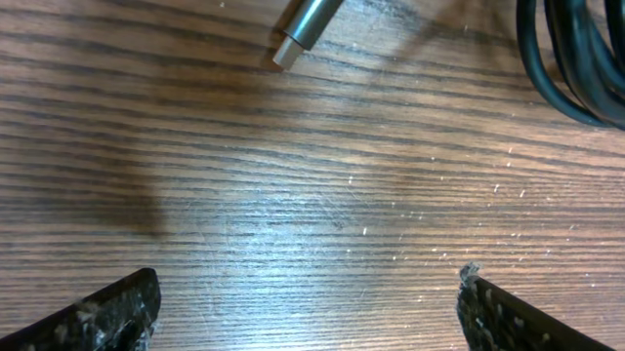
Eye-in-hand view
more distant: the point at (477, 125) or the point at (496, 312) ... The point at (477, 125)
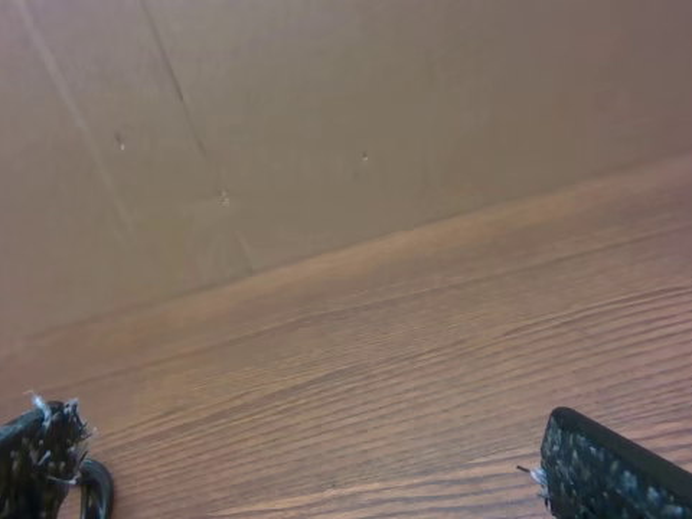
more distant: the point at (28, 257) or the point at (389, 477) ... The point at (28, 257)
